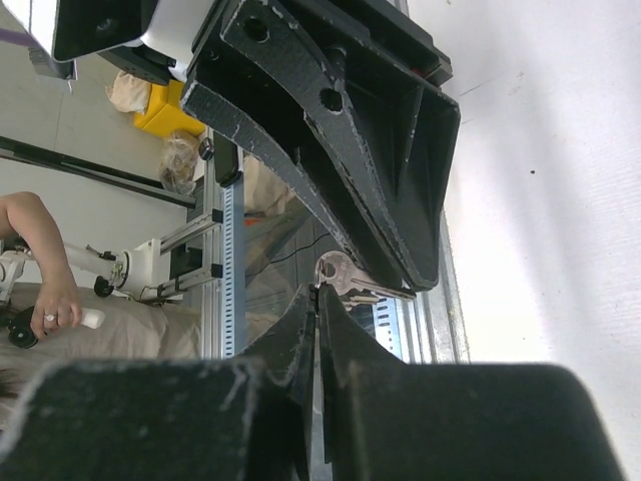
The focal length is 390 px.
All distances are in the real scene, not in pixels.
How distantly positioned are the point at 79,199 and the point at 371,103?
100.55 inches

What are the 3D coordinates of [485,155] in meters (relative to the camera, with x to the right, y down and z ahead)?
(0.199, -0.106, 0.472)

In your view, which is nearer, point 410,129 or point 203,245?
point 410,129

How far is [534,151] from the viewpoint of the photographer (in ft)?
1.423

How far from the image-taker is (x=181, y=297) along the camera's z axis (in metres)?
0.990

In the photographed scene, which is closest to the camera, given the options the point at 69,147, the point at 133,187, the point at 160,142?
the point at 69,147

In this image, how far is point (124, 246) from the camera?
7.805 feet

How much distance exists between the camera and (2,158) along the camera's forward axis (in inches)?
80.45

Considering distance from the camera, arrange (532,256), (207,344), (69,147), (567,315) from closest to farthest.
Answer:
(567,315) → (532,256) → (207,344) → (69,147)

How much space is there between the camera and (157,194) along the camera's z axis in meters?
2.578

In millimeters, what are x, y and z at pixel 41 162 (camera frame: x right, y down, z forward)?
(-1569, -450, 2157)

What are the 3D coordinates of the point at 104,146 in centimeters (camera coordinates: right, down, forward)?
(-136.2, -60.4, 242.2)

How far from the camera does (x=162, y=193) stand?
259.2 centimetres

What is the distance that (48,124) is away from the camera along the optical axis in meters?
2.220

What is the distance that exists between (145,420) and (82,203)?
2.645 m

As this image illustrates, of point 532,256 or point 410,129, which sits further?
point 532,256

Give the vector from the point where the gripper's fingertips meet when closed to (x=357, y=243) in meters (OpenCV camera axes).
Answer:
(0.016, -0.018, 0.012)

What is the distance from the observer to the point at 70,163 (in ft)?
7.421

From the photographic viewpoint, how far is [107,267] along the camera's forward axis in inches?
38.29

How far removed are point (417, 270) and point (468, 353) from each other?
13.59 inches

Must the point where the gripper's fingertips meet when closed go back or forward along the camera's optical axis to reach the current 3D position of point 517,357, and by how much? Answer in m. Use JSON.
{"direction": "forward", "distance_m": 0.261}

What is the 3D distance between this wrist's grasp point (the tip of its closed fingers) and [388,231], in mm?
35

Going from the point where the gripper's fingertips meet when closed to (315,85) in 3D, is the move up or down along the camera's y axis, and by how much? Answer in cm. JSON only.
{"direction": "up", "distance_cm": 7.1}

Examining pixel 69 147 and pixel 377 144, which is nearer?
pixel 377 144

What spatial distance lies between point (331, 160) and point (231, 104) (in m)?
0.045

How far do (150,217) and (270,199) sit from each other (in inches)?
71.32

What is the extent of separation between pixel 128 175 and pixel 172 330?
181.6 centimetres
